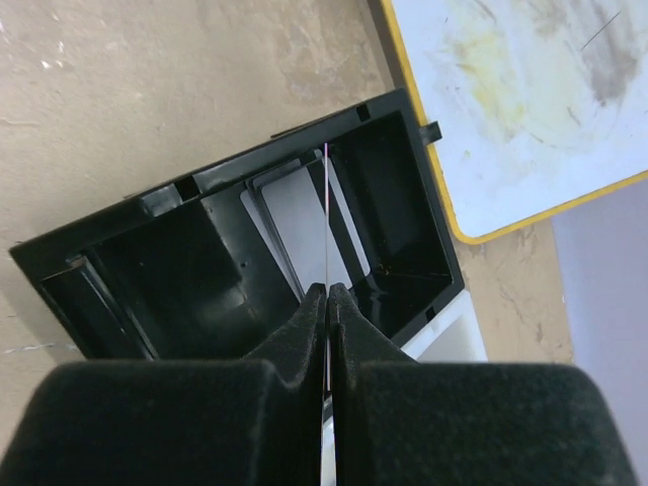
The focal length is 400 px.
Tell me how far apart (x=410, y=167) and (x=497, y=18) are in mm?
146

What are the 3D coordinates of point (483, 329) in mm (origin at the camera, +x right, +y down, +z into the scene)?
(149, 79, 388)

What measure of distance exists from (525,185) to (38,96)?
0.312 metres

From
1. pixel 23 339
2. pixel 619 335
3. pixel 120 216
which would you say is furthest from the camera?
pixel 619 335

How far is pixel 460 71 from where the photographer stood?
0.276 metres

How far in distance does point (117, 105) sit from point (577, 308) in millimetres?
545

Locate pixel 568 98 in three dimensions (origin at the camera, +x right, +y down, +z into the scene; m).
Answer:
(0.175, -0.110, 0.289)

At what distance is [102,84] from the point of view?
0.187 metres

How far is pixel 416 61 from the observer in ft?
0.892

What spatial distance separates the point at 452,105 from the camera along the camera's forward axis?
0.930 feet

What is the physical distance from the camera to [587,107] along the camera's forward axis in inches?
11.50

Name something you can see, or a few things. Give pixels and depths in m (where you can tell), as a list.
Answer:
- thin card (327, 220)
- pale card (289, 228): 0.238 m

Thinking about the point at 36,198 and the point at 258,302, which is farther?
the point at 258,302

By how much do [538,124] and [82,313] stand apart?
310 millimetres

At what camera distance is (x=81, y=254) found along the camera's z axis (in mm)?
142

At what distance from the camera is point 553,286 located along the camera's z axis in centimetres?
47.2

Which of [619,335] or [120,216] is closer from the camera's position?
[120,216]

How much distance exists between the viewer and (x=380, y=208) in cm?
24.4
